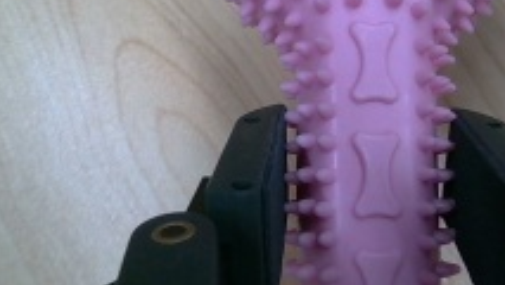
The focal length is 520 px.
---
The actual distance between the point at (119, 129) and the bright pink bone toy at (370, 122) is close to 0.071 m.
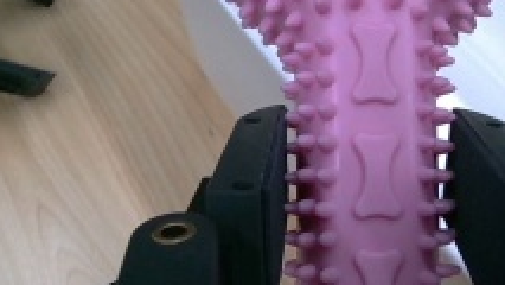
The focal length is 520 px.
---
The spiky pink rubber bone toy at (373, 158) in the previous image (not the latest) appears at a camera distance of 0.089 m.
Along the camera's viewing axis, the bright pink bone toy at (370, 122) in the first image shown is 0.089 m out.
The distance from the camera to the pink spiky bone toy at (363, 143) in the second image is 0.092 m.
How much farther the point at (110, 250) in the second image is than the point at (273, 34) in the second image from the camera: 0.202 m.
